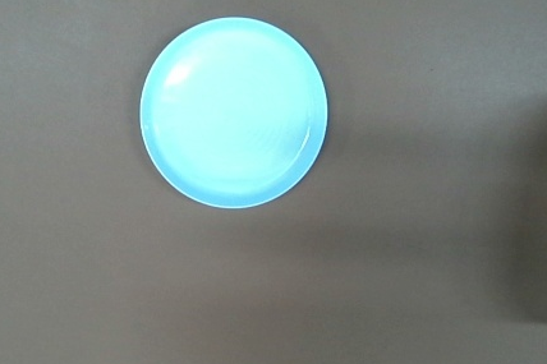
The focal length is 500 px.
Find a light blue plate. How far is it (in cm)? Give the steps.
Pixel: (235, 98)
Edge pixels: (233, 18), (233, 207)
Size in pixels = 207 - 18 = 189 px
Physical size: about 18.5 cm
Distance from the camera = focal length * physical size / size in pixels = 500 * 18.5 / 189 = 48.9 cm
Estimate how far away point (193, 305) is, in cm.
55.9
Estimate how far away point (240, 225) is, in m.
0.536
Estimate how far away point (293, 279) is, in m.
0.552
